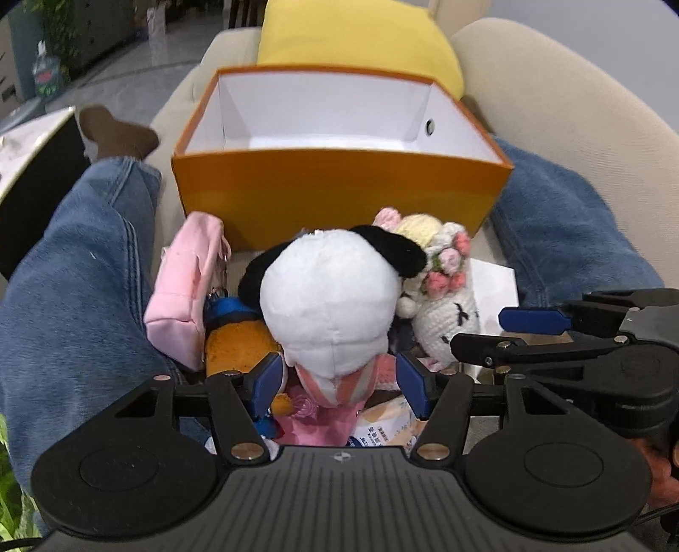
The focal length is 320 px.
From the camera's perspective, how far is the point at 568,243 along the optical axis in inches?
9.98

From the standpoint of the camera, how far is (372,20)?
0.52 m

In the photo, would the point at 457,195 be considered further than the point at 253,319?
Yes

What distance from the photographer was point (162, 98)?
137.6 centimetres

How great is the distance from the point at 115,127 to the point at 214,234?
40.9 centimetres

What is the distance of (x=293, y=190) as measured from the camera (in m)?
0.24

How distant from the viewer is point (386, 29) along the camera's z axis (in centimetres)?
52.7

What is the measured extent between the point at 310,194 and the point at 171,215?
19.2 centimetres

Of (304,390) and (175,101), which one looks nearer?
(304,390)

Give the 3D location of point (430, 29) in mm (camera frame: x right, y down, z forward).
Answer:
(209, -631, 563)

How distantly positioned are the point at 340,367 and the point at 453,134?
30.9 cm

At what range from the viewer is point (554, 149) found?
0.43 meters

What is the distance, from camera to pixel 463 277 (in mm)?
217

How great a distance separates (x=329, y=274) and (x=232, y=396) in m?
0.09

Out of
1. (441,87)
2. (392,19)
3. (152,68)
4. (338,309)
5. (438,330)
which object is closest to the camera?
(338,309)

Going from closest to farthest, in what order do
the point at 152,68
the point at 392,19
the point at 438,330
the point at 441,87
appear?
the point at 438,330
the point at 441,87
the point at 392,19
the point at 152,68

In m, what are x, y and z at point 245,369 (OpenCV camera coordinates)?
(-0.059, 0.047, 0.182)

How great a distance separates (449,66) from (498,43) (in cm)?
16.4

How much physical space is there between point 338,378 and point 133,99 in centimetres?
215.8

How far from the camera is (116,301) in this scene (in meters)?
0.19

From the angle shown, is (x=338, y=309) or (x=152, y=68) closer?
(x=338, y=309)

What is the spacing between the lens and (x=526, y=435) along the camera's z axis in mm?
61

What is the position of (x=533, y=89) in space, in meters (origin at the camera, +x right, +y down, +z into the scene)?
(0.380, -0.402, 0.462)
